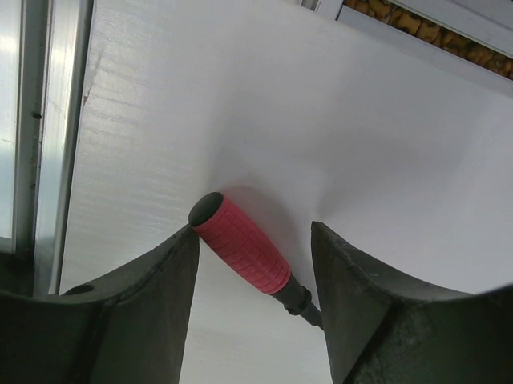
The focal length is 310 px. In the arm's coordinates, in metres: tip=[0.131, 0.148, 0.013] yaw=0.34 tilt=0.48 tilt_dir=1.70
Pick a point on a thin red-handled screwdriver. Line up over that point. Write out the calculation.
Thin red-handled screwdriver: at (232, 235)
Spot straight below the gripper: (254, 231)
Gap right in the image: about -0.010 m
Gap up in the image: about 0.007 m
Image right, in the arm's axes = (cos(yaw), sin(yaw)) = (cos(0.34), sin(0.34)) = (0.943, 0.333)
Image up, in the arm's axes = (-sin(yaw), cos(yaw)) = (-0.333, 0.943)
Move = gap right * image right + gap up * image up = -0.010 * (0.943, 0.333) + 0.007 * (-0.333, 0.943) = (-0.012, 0.003) m
Goal = tip + move = (0.131, 0.148) + (-0.012, 0.003) = (0.119, 0.151) m
Length of the move = sqrt((-0.012)^2 + 0.003^2) = 0.012 m
Lined up to begin with (within 0.02 m)? 0.012 < 0.02, so yes
